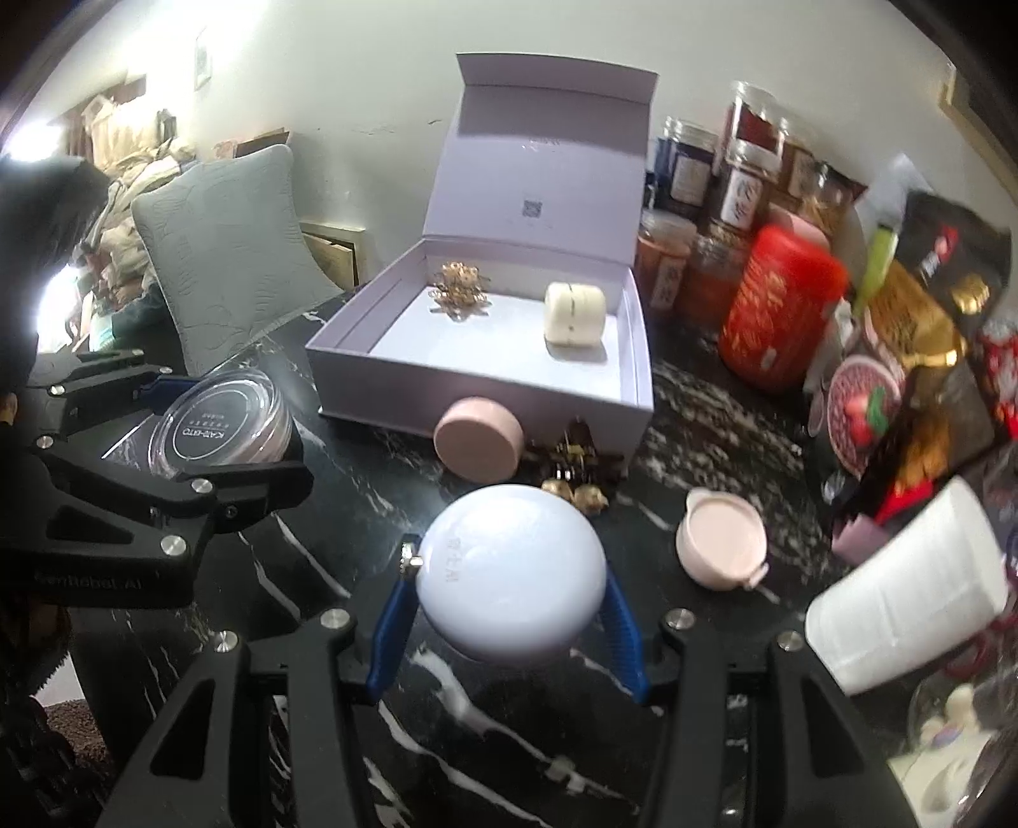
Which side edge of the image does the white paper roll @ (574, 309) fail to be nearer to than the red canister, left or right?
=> Right
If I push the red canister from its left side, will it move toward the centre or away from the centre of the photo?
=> Away from the centre
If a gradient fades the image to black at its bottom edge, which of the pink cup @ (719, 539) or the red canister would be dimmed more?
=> The pink cup
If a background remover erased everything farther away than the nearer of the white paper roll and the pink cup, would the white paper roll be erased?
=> Yes
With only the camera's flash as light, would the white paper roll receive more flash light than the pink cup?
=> No
